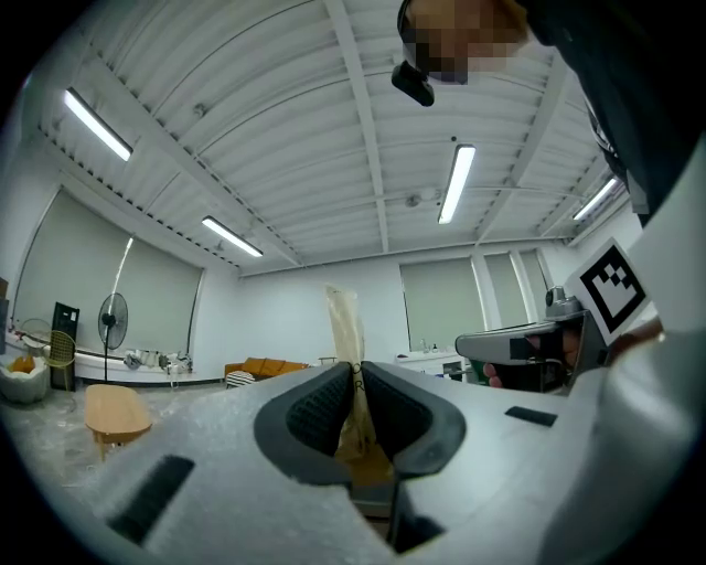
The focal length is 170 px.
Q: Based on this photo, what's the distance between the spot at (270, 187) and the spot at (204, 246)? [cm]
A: About 252.2 cm, straight-line.
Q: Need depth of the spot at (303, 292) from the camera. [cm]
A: 364.5 cm or so.
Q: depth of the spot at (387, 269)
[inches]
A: Approximately 133.6 in.
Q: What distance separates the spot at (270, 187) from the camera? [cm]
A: About 188.5 cm.
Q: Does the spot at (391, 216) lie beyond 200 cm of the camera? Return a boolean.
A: True
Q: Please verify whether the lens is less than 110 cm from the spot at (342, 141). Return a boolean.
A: False
